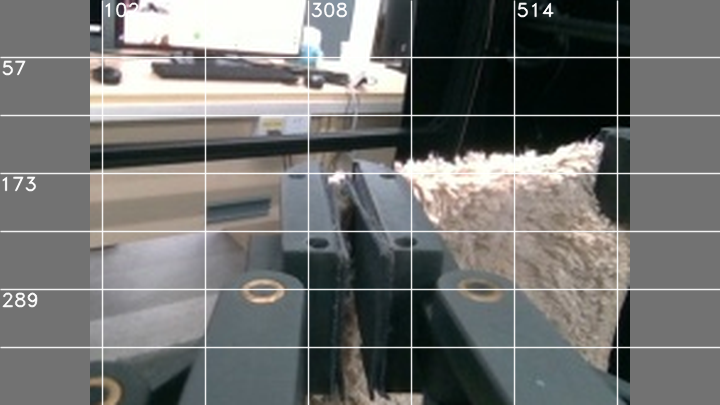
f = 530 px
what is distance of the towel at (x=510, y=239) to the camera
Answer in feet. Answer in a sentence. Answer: The distance between the lens and the towel at (x=510, y=239) is 0.6 ft.
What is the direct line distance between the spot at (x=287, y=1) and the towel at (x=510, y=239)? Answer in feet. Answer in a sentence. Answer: The 3D distance between the spot at (x=287, y=1) and the towel at (x=510, y=239) comes to 5.5 ft.
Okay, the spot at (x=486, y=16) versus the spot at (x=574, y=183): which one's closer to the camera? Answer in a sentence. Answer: Looking at the spot at (x=486, y=16) and the spot at (x=574, y=183), the camera sits closer to the spot at (x=574, y=183).
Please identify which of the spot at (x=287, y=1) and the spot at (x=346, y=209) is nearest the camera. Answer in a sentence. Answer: Of the spot at (x=287, y=1) and the spot at (x=346, y=209), the shallower in depth is the spot at (x=346, y=209).
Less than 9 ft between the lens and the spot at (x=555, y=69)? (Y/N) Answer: Y.
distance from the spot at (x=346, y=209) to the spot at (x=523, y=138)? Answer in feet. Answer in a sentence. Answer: From the spot at (x=346, y=209) to the spot at (x=523, y=138) it is 4.9 ft.
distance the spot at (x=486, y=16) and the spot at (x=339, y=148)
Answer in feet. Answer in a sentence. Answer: The estimated distance from the spot at (x=339, y=148) to the spot at (x=486, y=16) is 1.6 ft.
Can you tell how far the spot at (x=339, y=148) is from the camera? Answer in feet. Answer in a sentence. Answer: The spot at (x=339, y=148) has a depth from the camera of 4.1 ft.
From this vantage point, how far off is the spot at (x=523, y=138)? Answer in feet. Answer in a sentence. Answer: The distance between the lens and the spot at (x=523, y=138) is 5.0 ft.
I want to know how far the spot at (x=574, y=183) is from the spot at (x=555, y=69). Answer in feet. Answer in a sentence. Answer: The spot at (x=574, y=183) and the spot at (x=555, y=69) are 4.5 ft apart.
